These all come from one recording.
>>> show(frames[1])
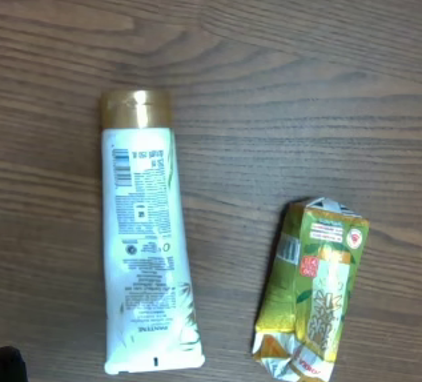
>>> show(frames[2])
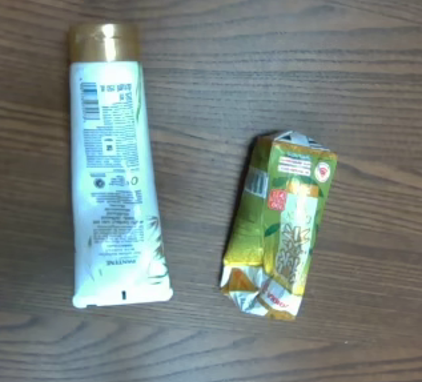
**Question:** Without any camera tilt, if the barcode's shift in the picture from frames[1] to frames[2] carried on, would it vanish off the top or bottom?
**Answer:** top

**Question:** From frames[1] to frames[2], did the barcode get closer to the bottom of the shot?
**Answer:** no

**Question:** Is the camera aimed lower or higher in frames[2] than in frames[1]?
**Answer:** lower

